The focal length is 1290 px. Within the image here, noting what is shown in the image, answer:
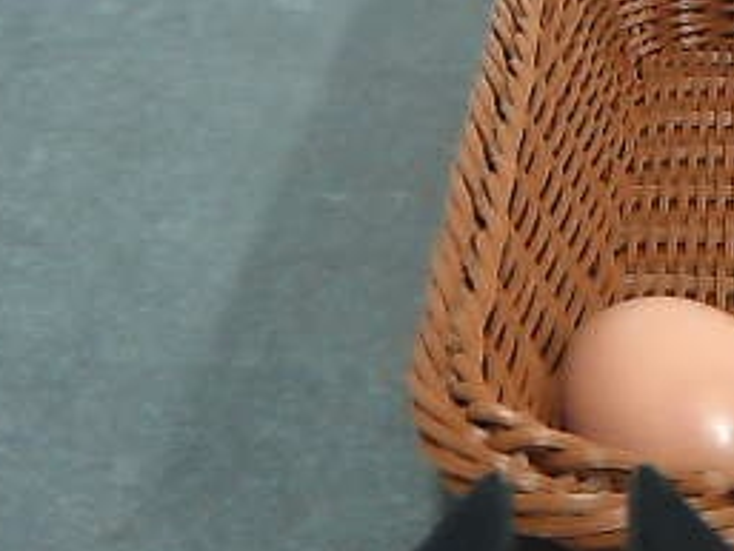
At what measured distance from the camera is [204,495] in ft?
0.943

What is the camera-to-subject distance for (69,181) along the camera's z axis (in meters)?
0.390

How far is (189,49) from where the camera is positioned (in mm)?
452

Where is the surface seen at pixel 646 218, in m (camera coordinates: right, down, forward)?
(0.075, -0.015, 0.341)

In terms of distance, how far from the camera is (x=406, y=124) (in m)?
0.408

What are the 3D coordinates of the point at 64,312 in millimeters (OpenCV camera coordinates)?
(-74, 9, 340)

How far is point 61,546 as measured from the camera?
0.279m

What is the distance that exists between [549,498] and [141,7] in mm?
329

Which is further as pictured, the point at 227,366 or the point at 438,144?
the point at 438,144

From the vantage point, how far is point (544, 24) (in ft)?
1.082

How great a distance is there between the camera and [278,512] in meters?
0.282

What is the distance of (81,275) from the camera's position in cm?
35.2

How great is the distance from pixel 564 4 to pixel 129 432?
0.163 m

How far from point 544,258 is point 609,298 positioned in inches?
1.76

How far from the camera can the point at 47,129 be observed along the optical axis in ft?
1.354

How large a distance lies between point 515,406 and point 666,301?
4.1 centimetres

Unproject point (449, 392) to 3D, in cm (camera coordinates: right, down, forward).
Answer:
(1.4, 2.0, 21.8)

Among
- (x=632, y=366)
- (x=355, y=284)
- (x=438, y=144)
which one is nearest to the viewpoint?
(x=632, y=366)

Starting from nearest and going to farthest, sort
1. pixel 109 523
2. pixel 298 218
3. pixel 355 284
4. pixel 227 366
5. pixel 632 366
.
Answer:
pixel 632 366 → pixel 109 523 → pixel 227 366 → pixel 355 284 → pixel 298 218

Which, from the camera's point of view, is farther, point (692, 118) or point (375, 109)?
point (375, 109)

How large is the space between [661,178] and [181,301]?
134 millimetres

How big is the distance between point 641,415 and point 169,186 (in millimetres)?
190
